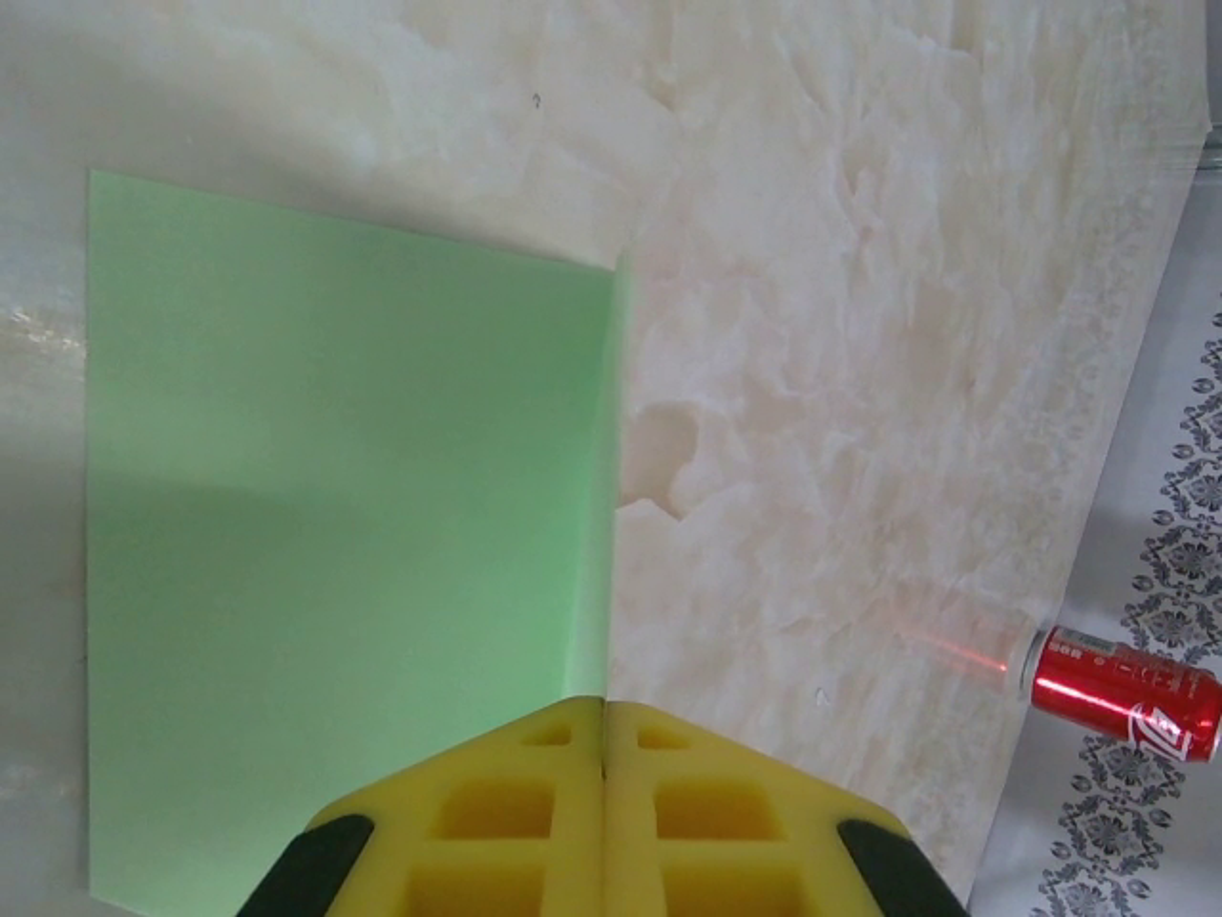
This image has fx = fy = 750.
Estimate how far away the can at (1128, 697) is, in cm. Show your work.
Physical size: about 6.3 cm
Endpoints: (1116, 737), (1143, 652)
Apparent size = sqrt((1143 - 1116)^2 + (737 - 652)^2) = 89 px
Depth = focal length * physical size / apparent size = 750 * 6.3 / 89 = 53.1 cm
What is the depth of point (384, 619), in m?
0.132
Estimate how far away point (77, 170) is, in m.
0.087
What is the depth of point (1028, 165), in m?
0.322
